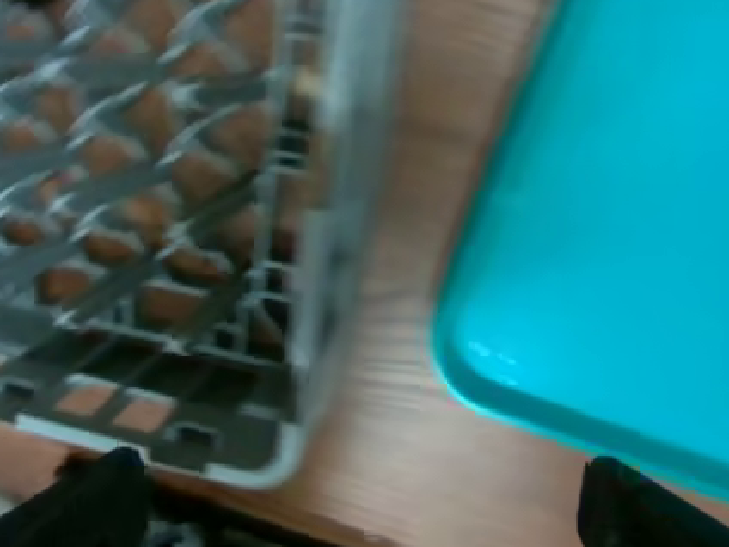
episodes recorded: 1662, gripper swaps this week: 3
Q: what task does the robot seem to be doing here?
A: Not certain, but it looks like moving items between the rack and the tray.
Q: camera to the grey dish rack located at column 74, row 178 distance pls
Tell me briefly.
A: Close to 312 millimeters.
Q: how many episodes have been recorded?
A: 1662 episodes have been recorded.
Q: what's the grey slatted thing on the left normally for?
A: probably holding dishes while they drain
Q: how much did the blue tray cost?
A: can't tell from the photo
